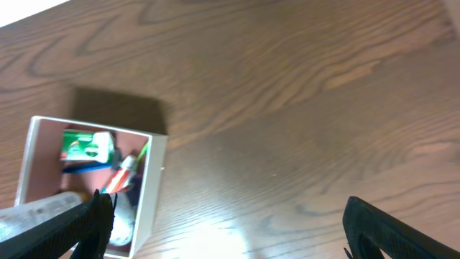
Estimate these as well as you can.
the green packet ahead of fingertips along the tool axis (m) = 0.297
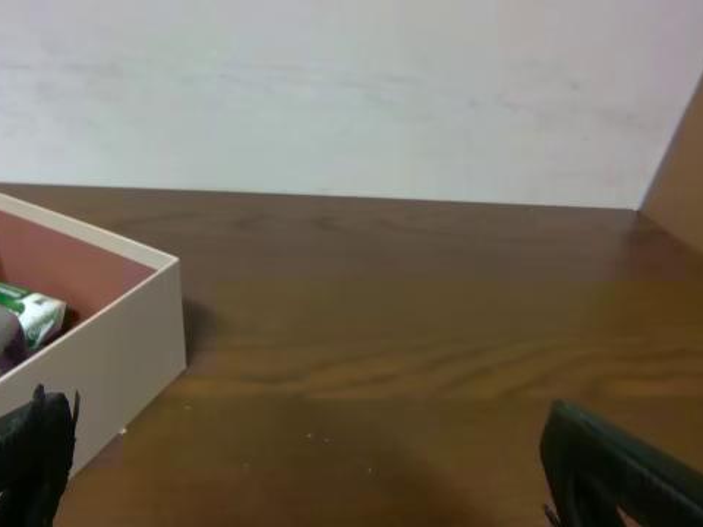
the green packet ahead of fingertips along the tool axis (m) = 0.221
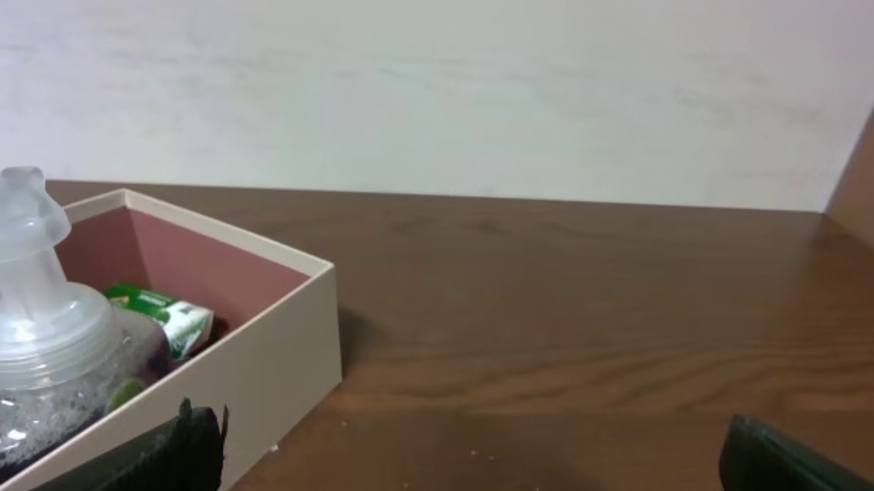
the green packet ahead of fingertips along the tool axis (m) = 0.221
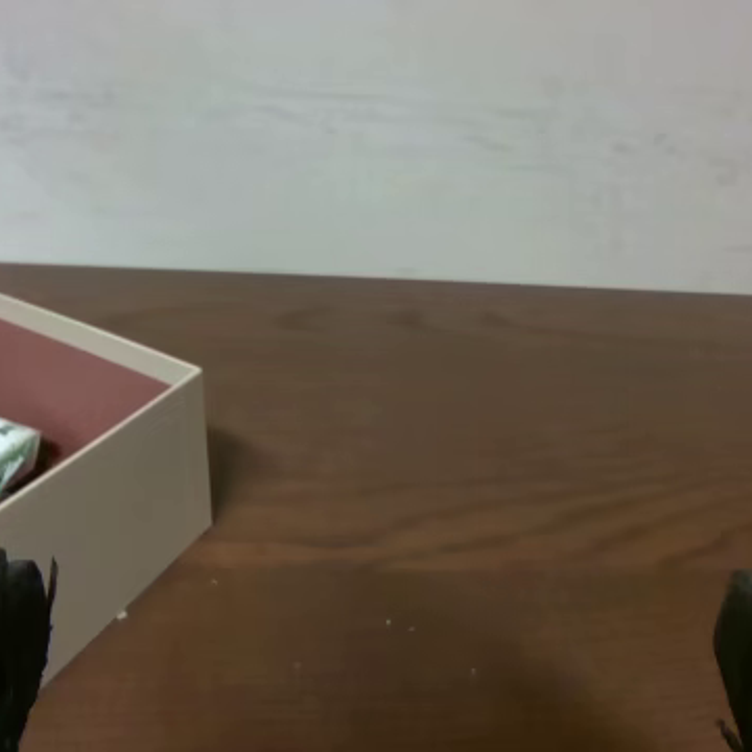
the green packet ahead of fingertips along the tool axis (m) = 0.222
